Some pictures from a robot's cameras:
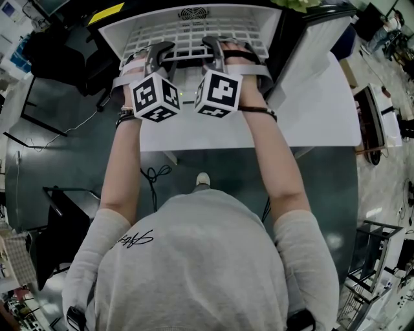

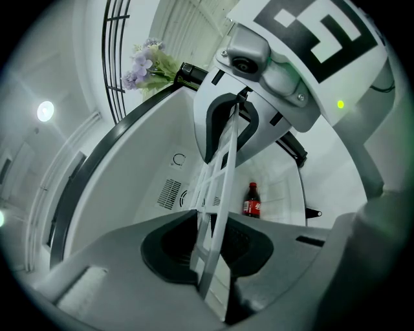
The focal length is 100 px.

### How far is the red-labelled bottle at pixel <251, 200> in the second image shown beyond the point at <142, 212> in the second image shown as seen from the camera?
96 millimetres

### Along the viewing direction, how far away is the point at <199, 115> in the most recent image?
103 millimetres

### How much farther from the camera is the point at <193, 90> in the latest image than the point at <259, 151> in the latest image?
101 millimetres

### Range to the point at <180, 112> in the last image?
227 millimetres

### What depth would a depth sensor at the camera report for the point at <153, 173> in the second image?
267 millimetres

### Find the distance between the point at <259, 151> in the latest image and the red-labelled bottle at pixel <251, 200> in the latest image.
291 millimetres

